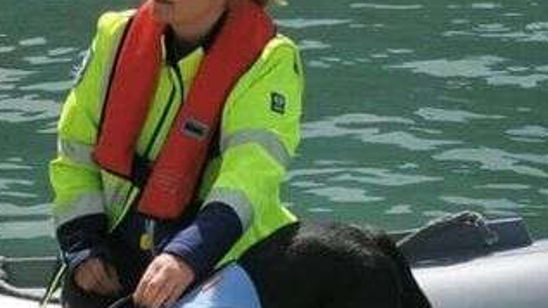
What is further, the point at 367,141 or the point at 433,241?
the point at 367,141

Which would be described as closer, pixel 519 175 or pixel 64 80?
pixel 519 175

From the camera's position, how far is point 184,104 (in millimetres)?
7066

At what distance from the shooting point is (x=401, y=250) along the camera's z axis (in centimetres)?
799

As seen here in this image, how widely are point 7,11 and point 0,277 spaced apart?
9.50 m

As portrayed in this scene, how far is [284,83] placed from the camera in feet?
23.1

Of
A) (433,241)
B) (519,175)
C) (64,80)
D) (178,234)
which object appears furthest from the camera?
(64,80)

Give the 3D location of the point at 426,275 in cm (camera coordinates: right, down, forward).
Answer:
(34, 27, 783)

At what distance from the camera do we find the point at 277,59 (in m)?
7.06

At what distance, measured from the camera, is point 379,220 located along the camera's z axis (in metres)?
11.9

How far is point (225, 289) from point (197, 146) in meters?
0.49

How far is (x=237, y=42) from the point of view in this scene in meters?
7.00

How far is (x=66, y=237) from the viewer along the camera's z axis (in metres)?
7.27

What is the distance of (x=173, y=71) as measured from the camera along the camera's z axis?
7141 millimetres

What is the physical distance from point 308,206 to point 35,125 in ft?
6.83

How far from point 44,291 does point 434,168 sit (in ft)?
16.0

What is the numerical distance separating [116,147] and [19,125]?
6.92 meters

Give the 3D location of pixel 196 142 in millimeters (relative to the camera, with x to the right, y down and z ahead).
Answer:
(-155, -22, 6996)

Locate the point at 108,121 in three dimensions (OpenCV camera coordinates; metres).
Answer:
(-0.34, -0.07, 7.15)

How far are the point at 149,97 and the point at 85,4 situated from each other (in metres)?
10.8

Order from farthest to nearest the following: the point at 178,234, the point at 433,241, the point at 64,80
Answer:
the point at 64,80 > the point at 433,241 > the point at 178,234

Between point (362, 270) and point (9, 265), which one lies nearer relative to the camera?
point (362, 270)

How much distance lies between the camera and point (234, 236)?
21.9ft
